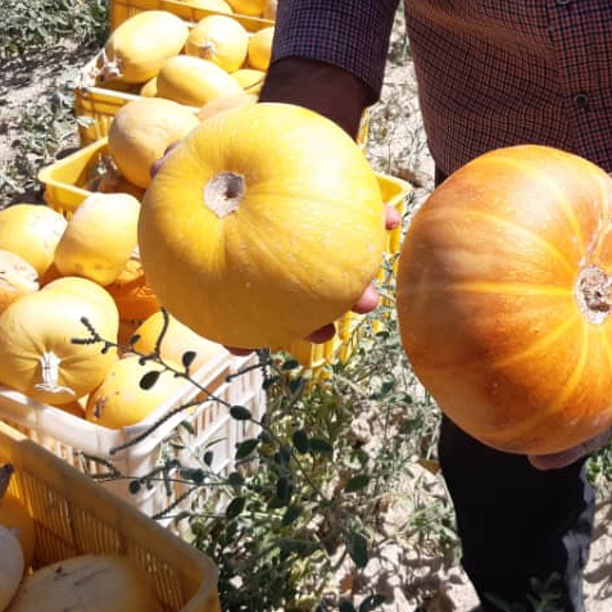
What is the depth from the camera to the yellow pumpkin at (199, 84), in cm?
362.7
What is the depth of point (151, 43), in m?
3.86
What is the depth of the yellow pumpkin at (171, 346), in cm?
266.4
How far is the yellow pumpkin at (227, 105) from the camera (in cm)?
330.9
